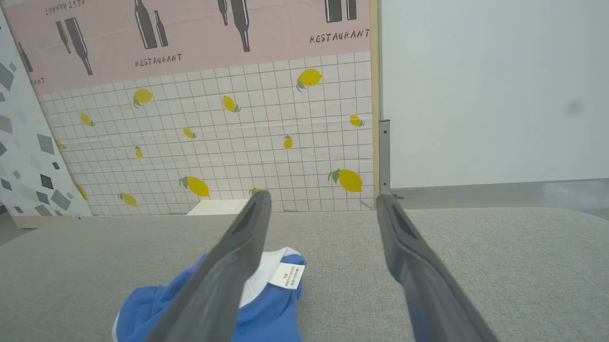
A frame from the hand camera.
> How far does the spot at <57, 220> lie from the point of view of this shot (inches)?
50.6
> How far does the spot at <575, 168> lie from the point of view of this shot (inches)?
36.6
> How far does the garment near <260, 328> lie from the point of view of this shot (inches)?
7.9
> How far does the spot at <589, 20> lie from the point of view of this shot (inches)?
30.0
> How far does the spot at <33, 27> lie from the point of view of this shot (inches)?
36.4
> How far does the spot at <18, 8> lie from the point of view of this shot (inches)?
35.7
